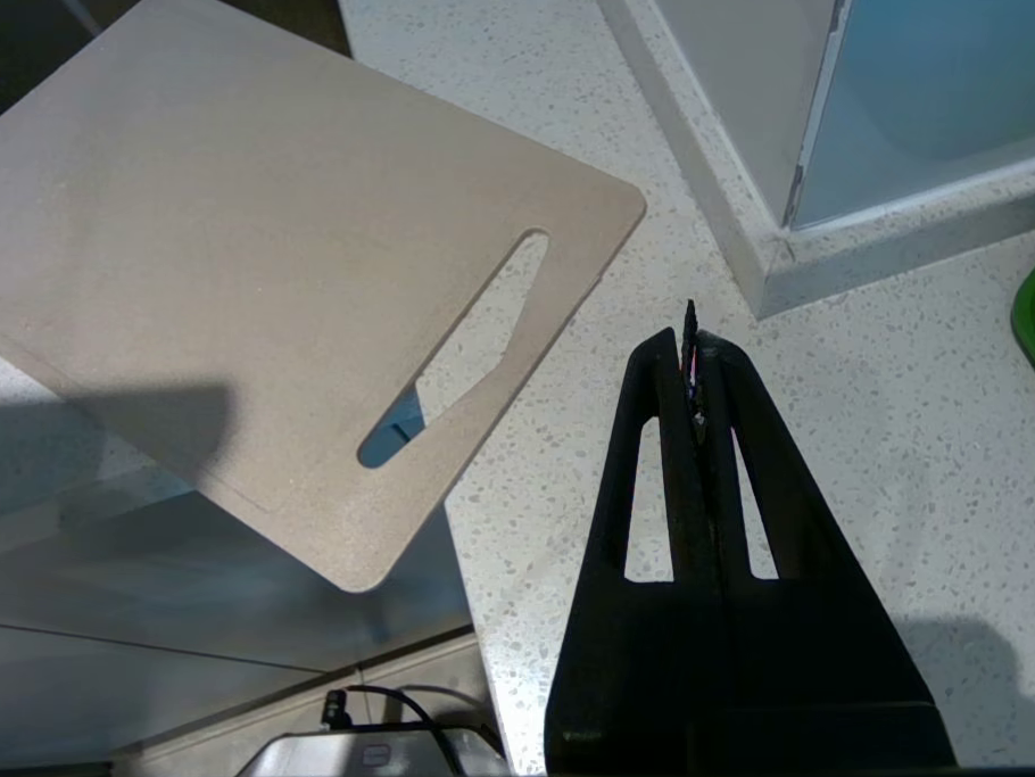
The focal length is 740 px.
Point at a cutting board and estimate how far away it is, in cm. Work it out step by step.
Location: (215, 237)
Edge pixels: (116, 431), (364, 68)
Size in the image = sqrt((364 - 116)^2 + (431 - 68)^2) = 440 px
Actual size ≈ 24.4 cm
Depth = focal length * actual size / size in the image = 740 * 24.4 / 440 = 41.0 cm
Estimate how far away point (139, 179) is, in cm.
40.7
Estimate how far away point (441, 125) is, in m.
0.42
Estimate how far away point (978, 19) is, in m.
0.23
